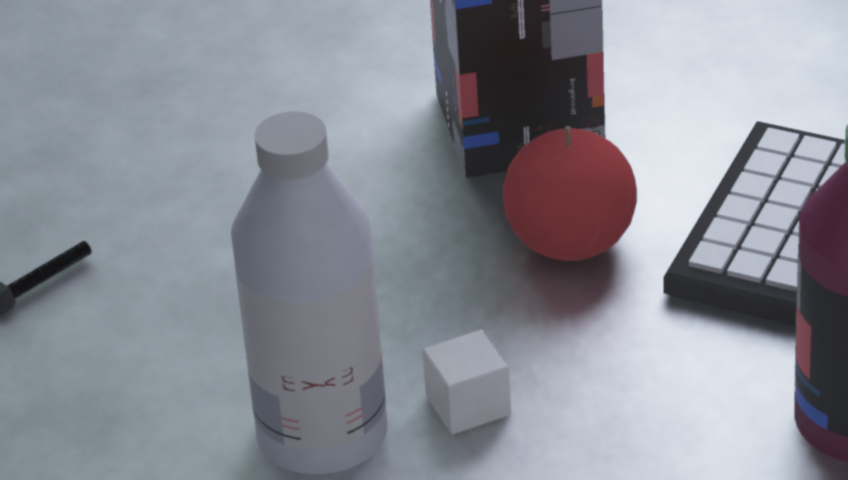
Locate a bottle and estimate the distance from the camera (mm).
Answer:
[308,305], 1258 mm

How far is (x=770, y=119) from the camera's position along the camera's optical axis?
150.4cm

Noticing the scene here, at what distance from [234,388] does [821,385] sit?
0.271m

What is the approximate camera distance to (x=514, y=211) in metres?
1.403

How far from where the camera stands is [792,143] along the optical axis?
4.787 ft

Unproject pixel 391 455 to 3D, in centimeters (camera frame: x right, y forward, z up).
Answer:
(-1.4, 132.6, -9.6)

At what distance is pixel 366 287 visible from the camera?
1.274 metres

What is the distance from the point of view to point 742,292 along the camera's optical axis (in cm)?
137.9

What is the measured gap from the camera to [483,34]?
1428mm

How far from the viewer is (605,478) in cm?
130.7

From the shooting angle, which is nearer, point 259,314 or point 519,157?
point 259,314

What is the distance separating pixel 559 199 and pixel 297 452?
0.588 ft

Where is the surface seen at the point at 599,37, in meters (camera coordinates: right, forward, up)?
(0.085, 1.443, 0.098)

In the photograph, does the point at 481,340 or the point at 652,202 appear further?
the point at 652,202

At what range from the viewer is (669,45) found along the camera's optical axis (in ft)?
5.115

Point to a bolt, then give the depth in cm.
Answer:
(41, 275), 142.7 cm

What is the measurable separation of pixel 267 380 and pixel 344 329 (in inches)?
1.80

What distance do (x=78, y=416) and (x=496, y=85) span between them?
0.263 meters
